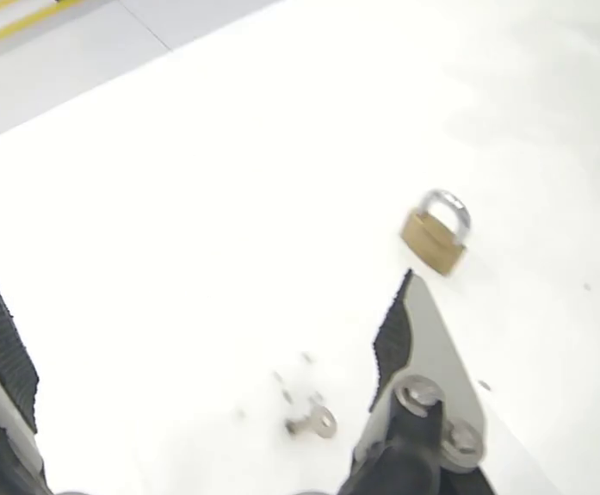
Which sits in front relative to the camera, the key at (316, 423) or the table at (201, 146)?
The key.
